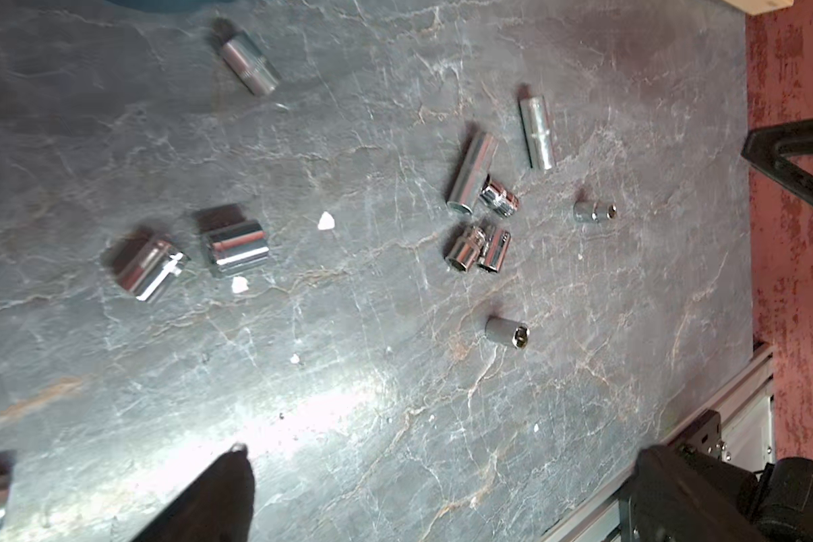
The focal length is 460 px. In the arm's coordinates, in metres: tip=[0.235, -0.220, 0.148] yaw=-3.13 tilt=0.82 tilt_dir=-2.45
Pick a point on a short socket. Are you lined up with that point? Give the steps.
Short socket: at (504, 203)
Where the gripper would land, going straight down: (242, 337)
Error right in the image ≈ 0.154 m
Error up in the image ≈ 0.057 m
Image right, in the arm's axes = (cos(yaw), sin(yaw)) = (cos(-3.13), sin(-3.13)) = (-1.000, -0.012)
Image up, in the arm's axes = (-sin(yaw), cos(yaw)) = (0.012, -1.000)
Move = error right * image right + error up * image up = 0.154 * (-1.000, -0.012) + 0.057 * (0.012, -1.000) = (-0.153, -0.059) m
Goal = tip + move = (0.235, -0.220) + (-0.153, -0.059) = (0.082, -0.279) m
Length of the move = sqrt((-0.153)^2 + (-0.059)^2) = 0.164 m
Lined up (within 0.02 m)? 0.164 >= 0.02, so no
